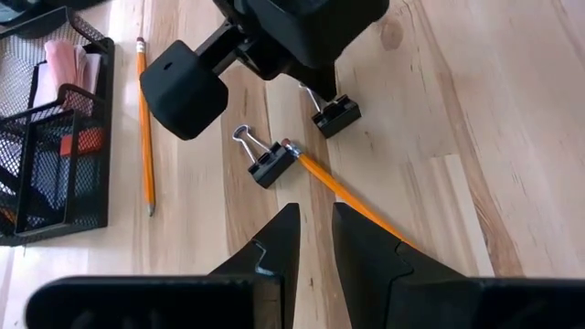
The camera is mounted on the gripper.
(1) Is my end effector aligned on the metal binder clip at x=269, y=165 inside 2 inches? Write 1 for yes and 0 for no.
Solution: 1
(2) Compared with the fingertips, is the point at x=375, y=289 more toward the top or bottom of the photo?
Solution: bottom
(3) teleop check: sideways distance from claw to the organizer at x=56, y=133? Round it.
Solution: 24 centimeters to the left
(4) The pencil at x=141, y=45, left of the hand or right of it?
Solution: left
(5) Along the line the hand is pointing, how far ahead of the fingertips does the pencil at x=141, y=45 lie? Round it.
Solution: about 23 centimeters
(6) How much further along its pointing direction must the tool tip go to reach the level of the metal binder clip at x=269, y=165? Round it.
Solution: about 12 centimeters
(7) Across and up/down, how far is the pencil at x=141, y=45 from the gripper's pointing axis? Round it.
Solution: 17 centimeters to the left / 7 centimeters up
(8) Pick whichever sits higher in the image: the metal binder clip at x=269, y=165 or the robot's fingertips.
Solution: the metal binder clip at x=269, y=165
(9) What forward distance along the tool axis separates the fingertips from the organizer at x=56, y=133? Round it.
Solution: about 18 centimeters
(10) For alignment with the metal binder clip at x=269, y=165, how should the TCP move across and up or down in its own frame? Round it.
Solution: 3 centimeters to the left / 2 centimeters down
